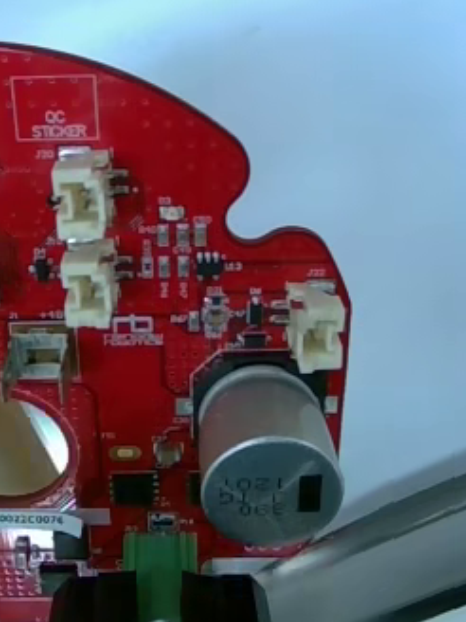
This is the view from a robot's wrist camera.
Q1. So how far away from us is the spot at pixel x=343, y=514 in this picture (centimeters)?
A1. Approx. 26.5 centimetres.

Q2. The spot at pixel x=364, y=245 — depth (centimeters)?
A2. Approx. 21.8 centimetres.

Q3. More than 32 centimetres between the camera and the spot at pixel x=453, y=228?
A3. Nope.

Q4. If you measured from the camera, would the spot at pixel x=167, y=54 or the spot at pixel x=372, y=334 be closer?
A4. The spot at pixel x=167, y=54.

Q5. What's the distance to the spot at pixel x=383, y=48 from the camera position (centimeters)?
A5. Approx. 19.2 centimetres.

